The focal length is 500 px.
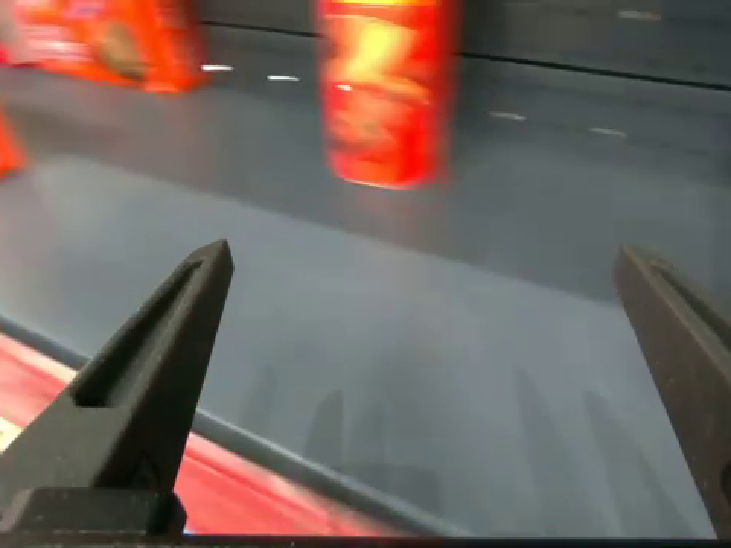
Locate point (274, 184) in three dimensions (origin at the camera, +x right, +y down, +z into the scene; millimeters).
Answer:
(-58, -58, 327)

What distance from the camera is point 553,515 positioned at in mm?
167

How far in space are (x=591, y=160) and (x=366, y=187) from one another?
154mm

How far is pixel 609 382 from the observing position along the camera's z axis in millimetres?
205

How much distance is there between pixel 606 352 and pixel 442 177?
15.6 cm

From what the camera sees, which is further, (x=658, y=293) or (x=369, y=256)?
(x=369, y=256)

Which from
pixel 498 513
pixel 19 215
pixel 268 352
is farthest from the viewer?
pixel 19 215

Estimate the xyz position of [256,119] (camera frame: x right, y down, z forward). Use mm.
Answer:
(-84, -121, 392)

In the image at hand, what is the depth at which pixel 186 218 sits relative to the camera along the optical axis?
0.31 m

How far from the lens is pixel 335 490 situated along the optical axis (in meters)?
0.18

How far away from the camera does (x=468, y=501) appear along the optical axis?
0.17 m

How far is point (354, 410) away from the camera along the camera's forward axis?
201mm

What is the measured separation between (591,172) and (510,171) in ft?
0.17

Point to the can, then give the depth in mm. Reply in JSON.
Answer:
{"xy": [381, 92], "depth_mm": 284}

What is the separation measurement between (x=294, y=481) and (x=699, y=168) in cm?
31.2

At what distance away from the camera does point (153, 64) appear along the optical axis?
0.44 meters

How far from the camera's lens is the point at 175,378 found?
0.303ft

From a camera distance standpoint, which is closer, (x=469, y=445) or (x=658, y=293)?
(x=658, y=293)
